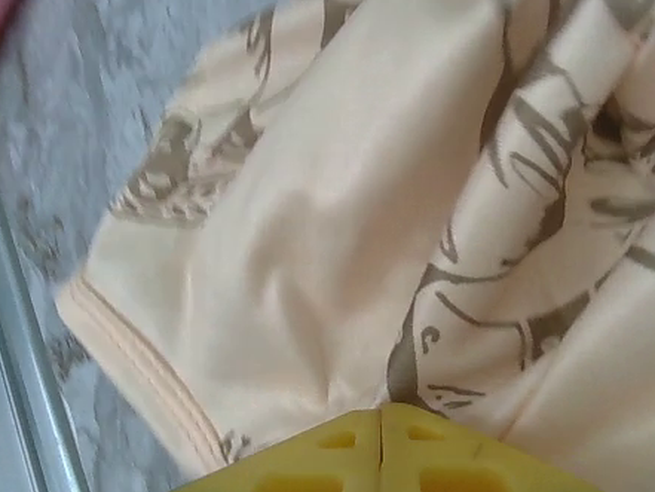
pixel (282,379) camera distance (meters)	0.118
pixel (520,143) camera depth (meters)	0.085
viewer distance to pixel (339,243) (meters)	0.103
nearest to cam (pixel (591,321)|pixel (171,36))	pixel (591,321)
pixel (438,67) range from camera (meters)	0.089
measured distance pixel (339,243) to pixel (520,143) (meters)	0.036
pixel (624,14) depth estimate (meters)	0.080
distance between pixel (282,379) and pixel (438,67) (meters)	0.067
